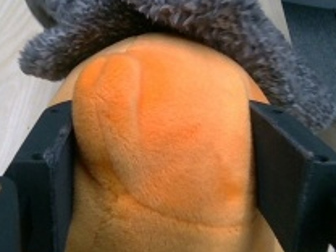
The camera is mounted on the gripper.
Say the depth of the orange plush near (168,177). Give it in centimetres. -> 8.3cm
Along the viewing direction, how far away is the spot at pixel (89,157) in centimetres? -> 8.5cm
Quick one: depth of the spot at pixel (60,113) in centimetres? -> 9.1cm
From the viewpoint of this shot, is the spot at pixel (146,180) under 4cm away? -> nope
